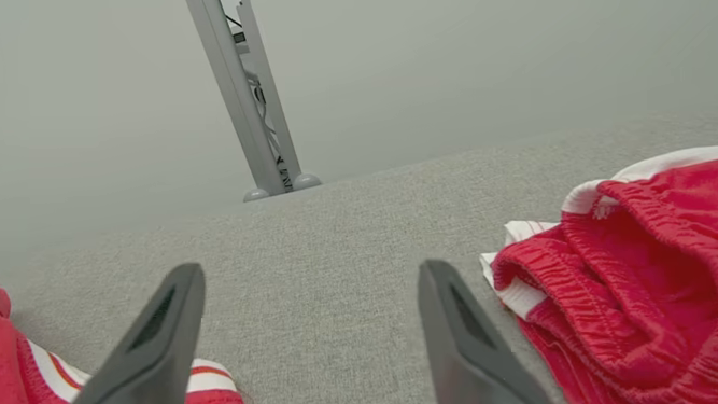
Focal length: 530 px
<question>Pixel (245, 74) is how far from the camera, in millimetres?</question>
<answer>630 mm</answer>
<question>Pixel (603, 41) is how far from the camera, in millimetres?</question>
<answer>635 mm</answer>
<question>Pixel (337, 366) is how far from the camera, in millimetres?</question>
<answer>235 mm</answer>
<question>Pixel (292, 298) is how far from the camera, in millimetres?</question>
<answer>283 mm</answer>
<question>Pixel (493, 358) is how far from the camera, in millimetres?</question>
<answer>81 mm</answer>
